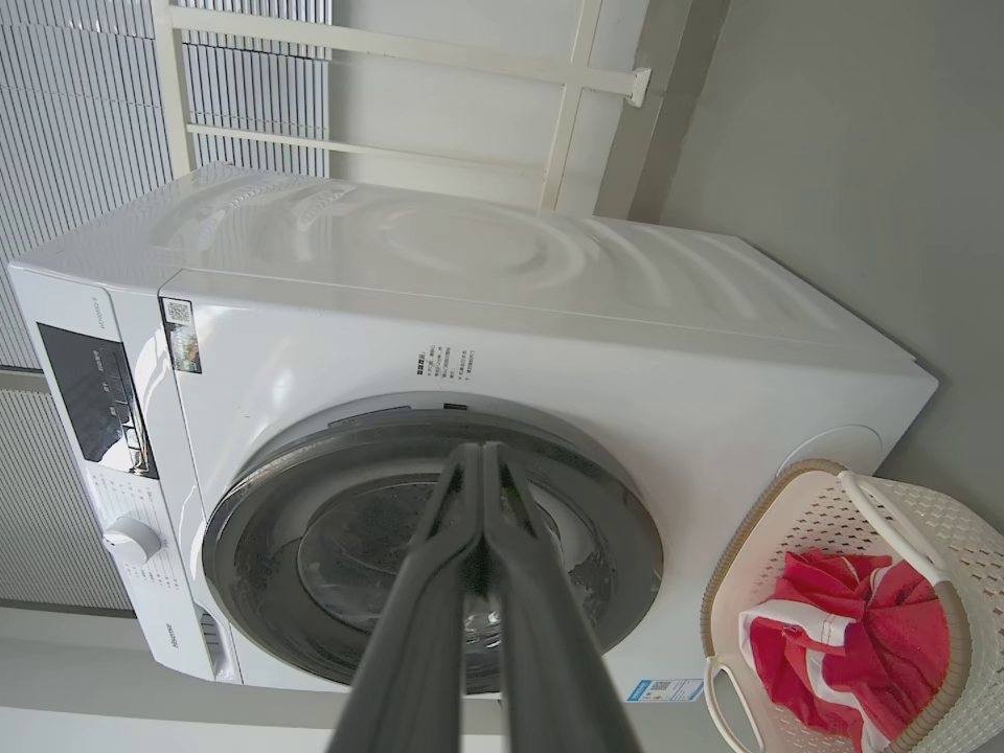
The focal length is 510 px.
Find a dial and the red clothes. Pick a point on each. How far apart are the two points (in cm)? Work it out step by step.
Dial: at (132, 539), depth: about 56.1 cm
Red clothes: at (843, 639), depth: about 44.3 cm
Gap across the image: about 70.4 cm
Depth gap = 56.1 - 44.3 = 11.8 cm
Total distance = sqrt(gap across the image^2 + depth gap^2) = sqrt(70.4^2 + 11.8^2) = 71.4 cm
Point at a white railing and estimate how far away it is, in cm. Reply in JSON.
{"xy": [571, 95], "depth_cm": 117.0}
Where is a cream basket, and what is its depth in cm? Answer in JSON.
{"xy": [1000, 628], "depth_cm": 32.8}
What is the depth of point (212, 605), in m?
0.648
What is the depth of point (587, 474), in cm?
46.0
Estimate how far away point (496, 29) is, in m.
1.202
